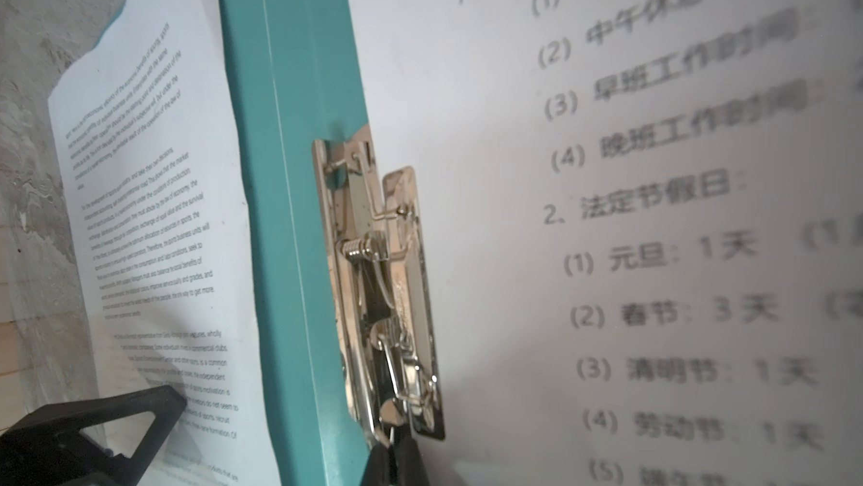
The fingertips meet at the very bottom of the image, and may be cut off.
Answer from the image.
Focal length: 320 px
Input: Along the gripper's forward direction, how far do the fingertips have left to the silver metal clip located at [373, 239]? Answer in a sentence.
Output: The approach depth from the fingertips to the silver metal clip located at [373, 239] is about 2.5 cm.
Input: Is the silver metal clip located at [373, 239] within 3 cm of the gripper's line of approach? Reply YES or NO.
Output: NO
